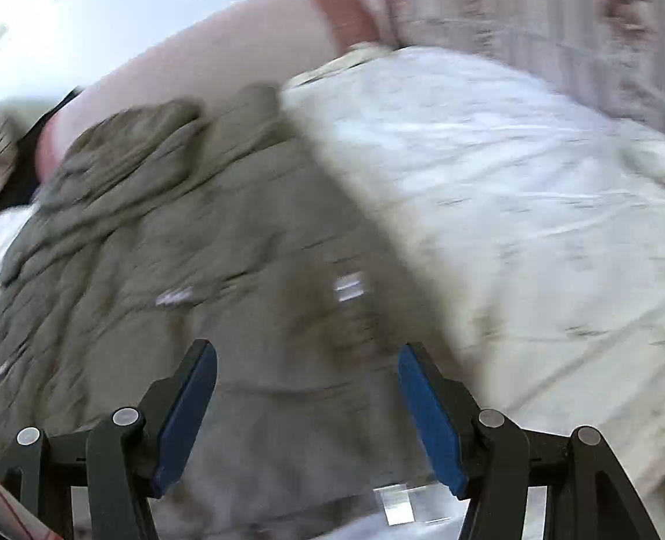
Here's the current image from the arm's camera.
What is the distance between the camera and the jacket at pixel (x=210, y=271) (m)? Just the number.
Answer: 0.234
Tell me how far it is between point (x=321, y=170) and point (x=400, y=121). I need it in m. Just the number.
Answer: 0.141
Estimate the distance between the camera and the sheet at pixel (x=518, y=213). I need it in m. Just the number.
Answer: 0.211
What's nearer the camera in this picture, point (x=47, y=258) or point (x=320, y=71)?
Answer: point (x=47, y=258)
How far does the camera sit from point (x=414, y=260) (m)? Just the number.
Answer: 0.214
